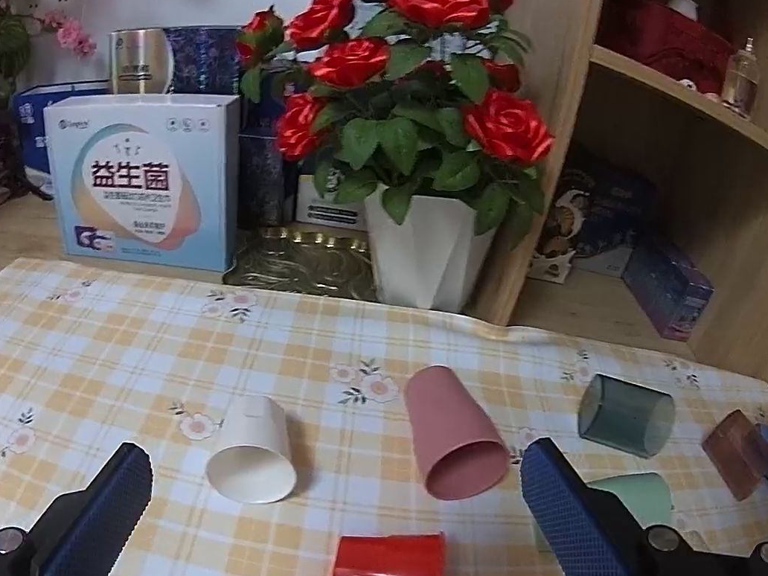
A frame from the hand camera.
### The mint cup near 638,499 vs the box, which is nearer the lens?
The closer one is the mint cup.

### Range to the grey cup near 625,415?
Close to 37.1 centimeters.

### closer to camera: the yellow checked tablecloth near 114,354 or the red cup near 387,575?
Going with the red cup.

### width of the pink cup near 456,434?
6.3 centimeters wide.

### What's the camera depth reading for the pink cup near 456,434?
31.8 centimeters, roughly.

